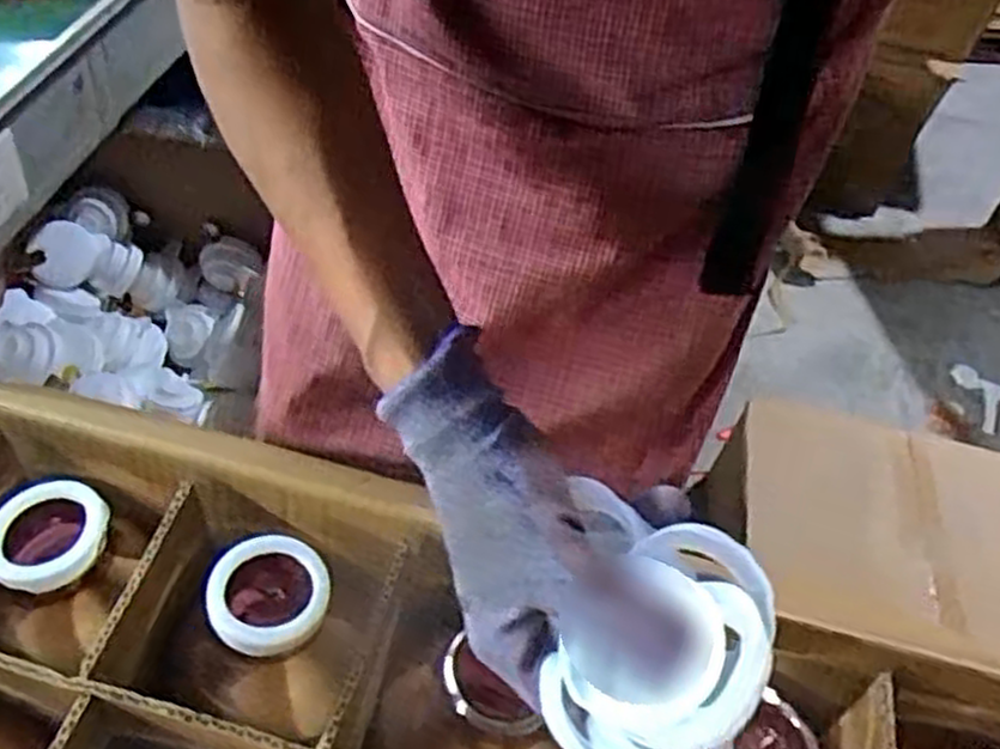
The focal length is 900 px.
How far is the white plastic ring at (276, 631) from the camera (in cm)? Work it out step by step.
Edge pixels: (203, 594), (331, 594)
True size ≈ 6.2 cm
Size in the image = 331 - 203 = 128 px
Depth = focal length × true size / size in the image = 900 × 6.2 / 128 = 43.6 cm
